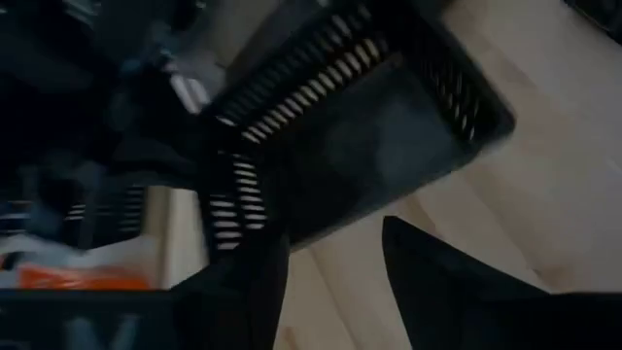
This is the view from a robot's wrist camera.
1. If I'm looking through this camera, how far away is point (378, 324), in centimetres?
32.3 centimetres
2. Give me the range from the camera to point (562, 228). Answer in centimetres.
25.2 centimetres
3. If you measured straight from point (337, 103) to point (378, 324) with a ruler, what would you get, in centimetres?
23.5 centimetres
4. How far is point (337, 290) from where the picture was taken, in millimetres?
354 millimetres
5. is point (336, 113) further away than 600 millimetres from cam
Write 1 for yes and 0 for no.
0
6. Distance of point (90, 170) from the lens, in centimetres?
17.8 centimetres
